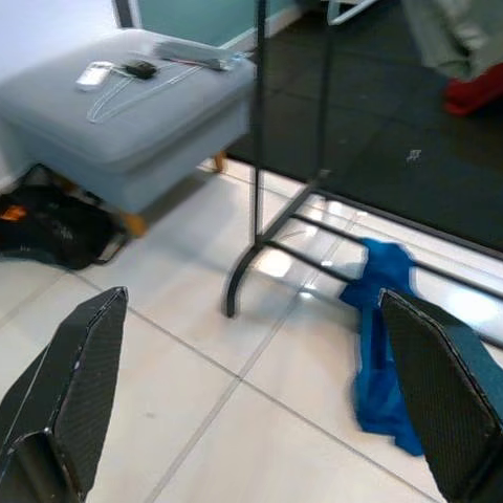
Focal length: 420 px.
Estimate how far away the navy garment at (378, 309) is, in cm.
83.1
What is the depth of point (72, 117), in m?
0.935
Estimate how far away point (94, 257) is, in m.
1.121
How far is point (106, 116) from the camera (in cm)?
93.2
